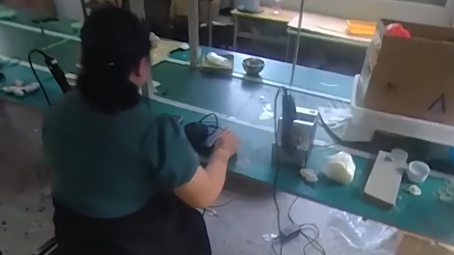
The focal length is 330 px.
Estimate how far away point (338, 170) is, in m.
1.088
